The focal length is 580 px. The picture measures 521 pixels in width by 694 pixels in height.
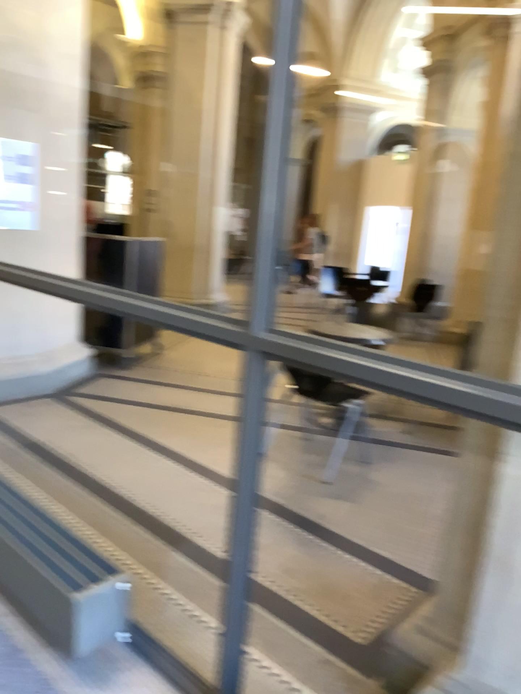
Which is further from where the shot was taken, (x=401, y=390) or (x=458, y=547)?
(x=458, y=547)

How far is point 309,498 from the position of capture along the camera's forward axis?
314 centimetres

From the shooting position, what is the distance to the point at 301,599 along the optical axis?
2291 mm

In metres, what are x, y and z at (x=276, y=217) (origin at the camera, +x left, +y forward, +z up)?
(-0.04, 1.36, 0.30)

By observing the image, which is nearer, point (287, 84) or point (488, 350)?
point (287, 84)

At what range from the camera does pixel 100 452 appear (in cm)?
350

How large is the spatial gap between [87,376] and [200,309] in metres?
3.52

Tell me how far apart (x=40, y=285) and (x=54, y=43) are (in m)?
2.95

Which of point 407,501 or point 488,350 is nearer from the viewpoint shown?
point 488,350

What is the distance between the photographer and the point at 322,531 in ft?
9.21

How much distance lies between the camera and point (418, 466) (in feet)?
11.9

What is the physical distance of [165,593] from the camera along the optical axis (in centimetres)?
226

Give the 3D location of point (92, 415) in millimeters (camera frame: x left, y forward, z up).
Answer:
(1194, 4121, -493)

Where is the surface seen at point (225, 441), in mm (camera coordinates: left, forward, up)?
(236, 3795, -630)

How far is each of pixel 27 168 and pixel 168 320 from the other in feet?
9.96

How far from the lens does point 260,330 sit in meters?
1.41

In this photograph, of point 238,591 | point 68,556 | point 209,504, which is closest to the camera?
point 238,591

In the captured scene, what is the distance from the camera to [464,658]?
1.69m

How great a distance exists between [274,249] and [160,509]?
1924 millimetres

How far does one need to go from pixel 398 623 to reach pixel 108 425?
2404 mm

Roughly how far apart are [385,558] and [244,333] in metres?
1.63

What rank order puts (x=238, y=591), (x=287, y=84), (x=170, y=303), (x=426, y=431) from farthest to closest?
(x=426, y=431) > (x=170, y=303) > (x=238, y=591) > (x=287, y=84)

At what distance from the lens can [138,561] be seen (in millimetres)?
2477
